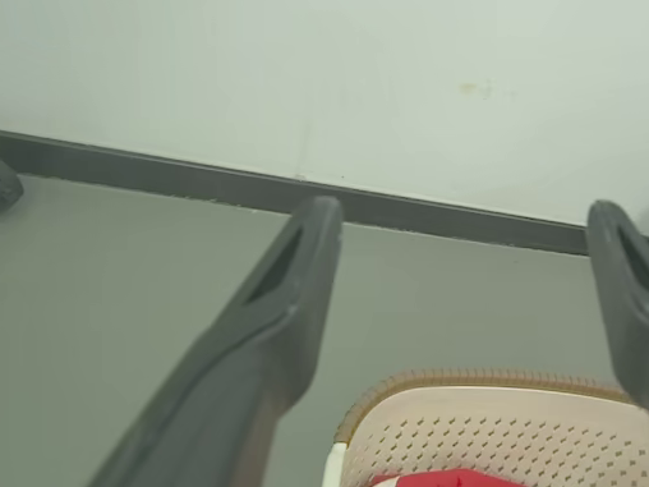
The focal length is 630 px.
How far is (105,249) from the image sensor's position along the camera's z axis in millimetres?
658

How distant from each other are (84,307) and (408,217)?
339 mm

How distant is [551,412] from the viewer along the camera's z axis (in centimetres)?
47.0

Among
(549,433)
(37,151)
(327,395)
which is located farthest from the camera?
(37,151)

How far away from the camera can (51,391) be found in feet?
1.83

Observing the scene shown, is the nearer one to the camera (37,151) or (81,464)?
(81,464)

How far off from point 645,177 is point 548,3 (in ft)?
0.86

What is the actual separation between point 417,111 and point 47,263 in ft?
1.23

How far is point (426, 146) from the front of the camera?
65.4 cm

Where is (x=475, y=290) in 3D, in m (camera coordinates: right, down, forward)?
(0.172, 0.055, 0.694)

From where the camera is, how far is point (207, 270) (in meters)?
0.66

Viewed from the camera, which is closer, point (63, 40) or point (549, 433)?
point (549, 433)

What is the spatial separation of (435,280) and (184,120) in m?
0.31

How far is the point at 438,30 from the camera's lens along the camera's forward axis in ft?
1.81

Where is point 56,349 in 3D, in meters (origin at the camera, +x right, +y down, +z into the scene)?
(-0.220, 0.088, 0.582)

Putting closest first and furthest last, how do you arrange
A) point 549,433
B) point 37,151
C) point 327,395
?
point 549,433
point 327,395
point 37,151

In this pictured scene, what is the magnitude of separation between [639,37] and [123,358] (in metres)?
0.55

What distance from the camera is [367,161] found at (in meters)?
0.68

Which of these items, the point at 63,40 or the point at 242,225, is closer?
the point at 63,40

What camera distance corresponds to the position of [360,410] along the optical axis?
1.385 feet

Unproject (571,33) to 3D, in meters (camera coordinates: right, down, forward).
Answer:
(0.229, -0.196, 0.539)

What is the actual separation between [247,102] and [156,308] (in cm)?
21.2

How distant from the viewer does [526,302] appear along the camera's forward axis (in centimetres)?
69.5
